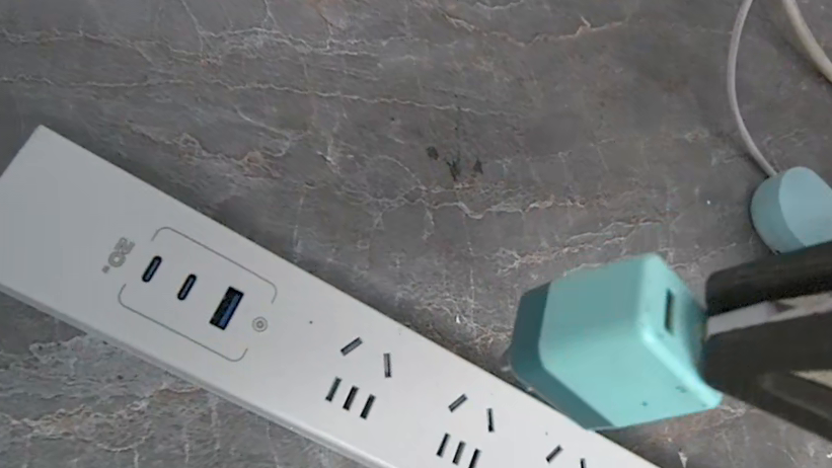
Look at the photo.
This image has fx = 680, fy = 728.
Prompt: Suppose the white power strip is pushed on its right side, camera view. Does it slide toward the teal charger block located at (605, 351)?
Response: no

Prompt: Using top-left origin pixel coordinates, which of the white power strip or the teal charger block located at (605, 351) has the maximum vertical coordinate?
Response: the teal charger block

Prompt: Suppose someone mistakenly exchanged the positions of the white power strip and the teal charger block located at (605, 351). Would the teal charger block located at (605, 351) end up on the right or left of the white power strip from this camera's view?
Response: left

